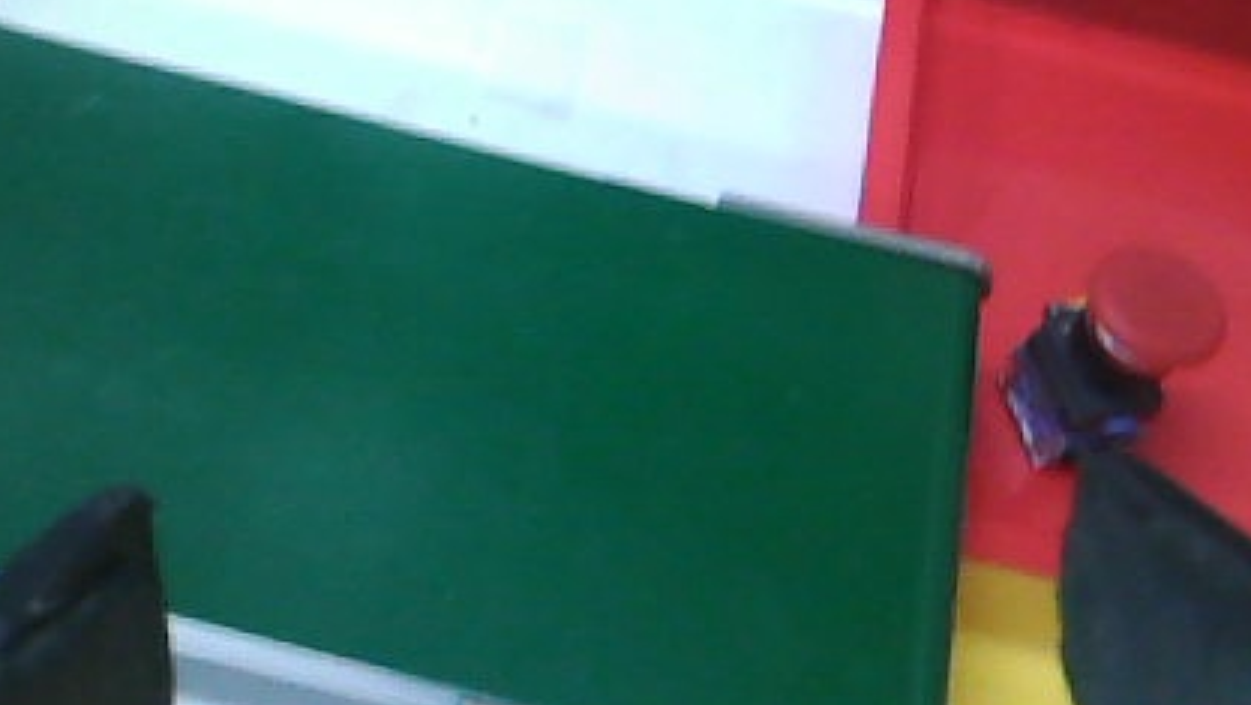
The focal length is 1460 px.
[request] Measure the width of the red button from the image.
A. 3.5 centimeters B. 5.5 centimeters
[reply] A.
